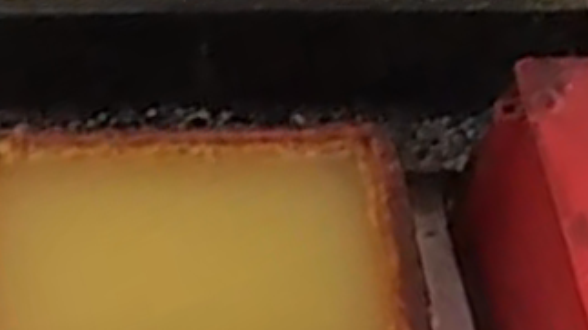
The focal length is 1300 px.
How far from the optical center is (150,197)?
1.967 ft

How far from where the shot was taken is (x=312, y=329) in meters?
0.606

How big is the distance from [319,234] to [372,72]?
9.8 cm

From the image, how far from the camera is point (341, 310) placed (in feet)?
1.979

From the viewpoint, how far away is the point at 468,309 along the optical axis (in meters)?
0.633

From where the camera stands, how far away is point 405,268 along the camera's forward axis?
1.840 ft

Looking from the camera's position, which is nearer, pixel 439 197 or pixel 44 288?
pixel 44 288

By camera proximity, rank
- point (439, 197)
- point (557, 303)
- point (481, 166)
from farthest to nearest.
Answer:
point (439, 197) → point (481, 166) → point (557, 303)

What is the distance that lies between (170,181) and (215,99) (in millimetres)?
79

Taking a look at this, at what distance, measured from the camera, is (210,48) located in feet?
2.077

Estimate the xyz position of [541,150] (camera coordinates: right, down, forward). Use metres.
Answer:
(0.104, -0.006, 0.550)

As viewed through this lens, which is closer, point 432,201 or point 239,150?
point 239,150

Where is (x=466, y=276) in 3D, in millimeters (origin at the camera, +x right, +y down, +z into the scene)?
(85, 54, 645)

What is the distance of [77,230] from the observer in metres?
0.596

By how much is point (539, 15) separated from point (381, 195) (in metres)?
0.134

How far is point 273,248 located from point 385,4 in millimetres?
132

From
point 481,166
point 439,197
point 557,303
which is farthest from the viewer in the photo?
point 439,197

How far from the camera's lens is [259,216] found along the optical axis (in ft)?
1.975

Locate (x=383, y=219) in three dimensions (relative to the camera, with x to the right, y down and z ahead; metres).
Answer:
(0.040, 0.024, 0.580)

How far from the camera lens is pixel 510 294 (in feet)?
1.934

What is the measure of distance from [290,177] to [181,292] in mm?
75

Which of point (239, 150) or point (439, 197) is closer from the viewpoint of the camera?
point (239, 150)
